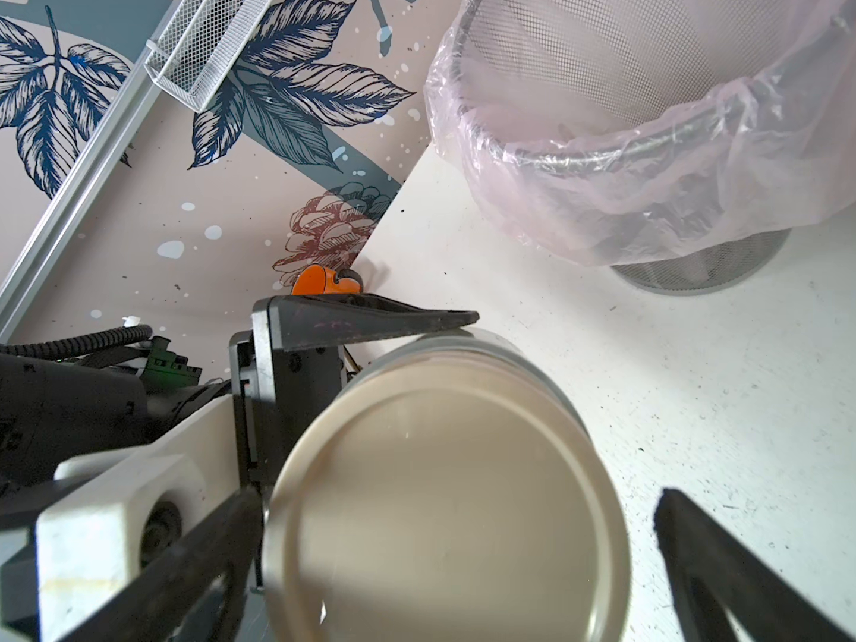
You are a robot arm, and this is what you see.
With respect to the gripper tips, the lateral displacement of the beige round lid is 0.002 metres to the left.
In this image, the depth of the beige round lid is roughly 0.090 metres.
